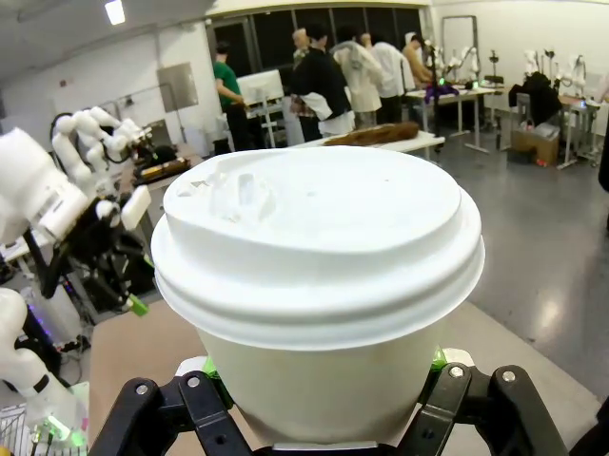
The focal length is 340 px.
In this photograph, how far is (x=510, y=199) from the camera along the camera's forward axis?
300.4 cm

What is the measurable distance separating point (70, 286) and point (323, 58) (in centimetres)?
263.5

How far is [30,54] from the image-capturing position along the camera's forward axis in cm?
339.0

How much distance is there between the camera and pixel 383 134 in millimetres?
1931

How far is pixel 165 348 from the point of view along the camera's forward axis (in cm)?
75.8

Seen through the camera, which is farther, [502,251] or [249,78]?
[249,78]

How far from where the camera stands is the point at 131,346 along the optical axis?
30.32 inches

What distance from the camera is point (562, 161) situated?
355.5cm

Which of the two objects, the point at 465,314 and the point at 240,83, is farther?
the point at 240,83

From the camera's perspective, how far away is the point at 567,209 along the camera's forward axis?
2.639 m

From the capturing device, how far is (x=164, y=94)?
5.164 m

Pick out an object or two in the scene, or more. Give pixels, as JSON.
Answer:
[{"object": "lidded cup", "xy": [319, 286]}]

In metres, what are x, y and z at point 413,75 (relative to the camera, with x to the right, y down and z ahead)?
(1.506, -2.223, 4.279)

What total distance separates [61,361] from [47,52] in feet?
15.075

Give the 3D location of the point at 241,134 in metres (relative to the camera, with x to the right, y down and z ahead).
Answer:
(-0.800, -1.287, 4.210)

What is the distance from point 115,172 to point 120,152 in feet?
3.114

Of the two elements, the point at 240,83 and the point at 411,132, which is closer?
the point at 411,132

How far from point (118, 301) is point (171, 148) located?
6.739 feet
